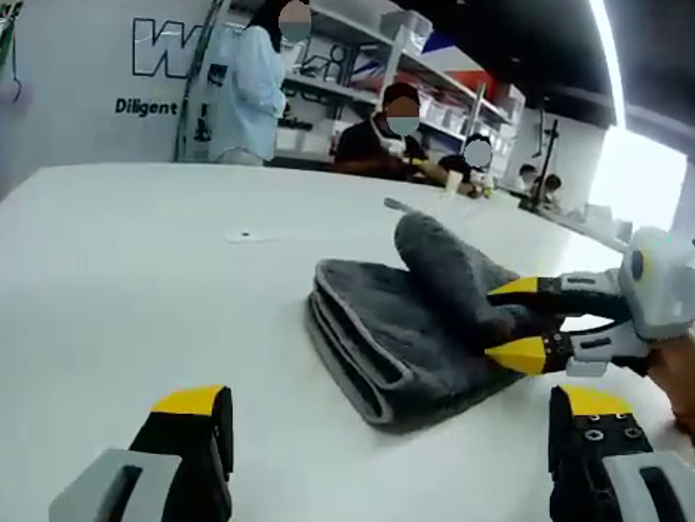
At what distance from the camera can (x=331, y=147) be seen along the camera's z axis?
8.048 ft

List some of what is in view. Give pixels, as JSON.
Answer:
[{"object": "white table", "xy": [88, 283]}]

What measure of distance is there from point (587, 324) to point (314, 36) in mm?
3048

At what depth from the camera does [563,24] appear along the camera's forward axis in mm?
2069

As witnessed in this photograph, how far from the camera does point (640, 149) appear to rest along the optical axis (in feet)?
11.447

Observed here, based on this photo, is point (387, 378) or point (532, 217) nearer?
point (387, 378)

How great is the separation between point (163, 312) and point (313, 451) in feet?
0.545

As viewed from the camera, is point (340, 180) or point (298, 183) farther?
point (340, 180)

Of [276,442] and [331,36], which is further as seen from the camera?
[331,36]

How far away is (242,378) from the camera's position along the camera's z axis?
0.190 metres

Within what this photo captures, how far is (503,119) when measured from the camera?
412.4cm

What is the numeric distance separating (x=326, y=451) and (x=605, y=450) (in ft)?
0.458

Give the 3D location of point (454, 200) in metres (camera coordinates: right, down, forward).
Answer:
(0.432, -0.246, 1.215)

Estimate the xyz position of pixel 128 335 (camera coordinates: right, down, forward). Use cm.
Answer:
(-16.7, 5.6, 19.0)

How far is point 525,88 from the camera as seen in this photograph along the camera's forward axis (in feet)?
14.647

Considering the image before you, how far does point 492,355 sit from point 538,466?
0.095 m

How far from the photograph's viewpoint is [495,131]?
166.83 inches

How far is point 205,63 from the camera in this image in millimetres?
1470
